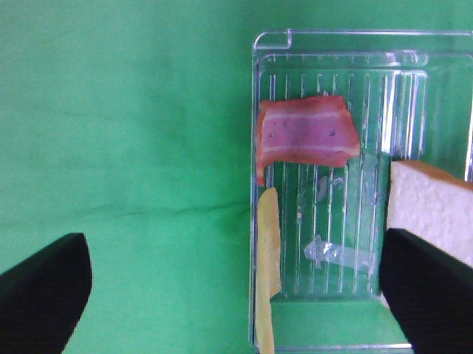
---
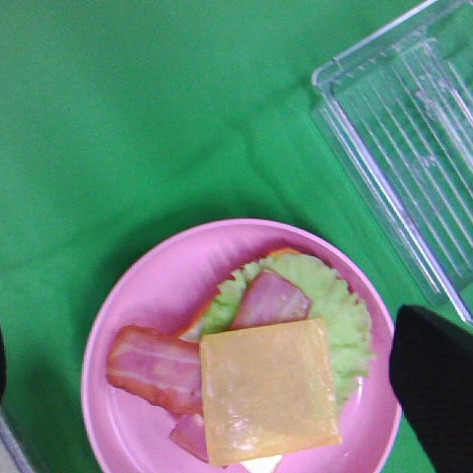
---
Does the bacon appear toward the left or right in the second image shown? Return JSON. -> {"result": "left"}
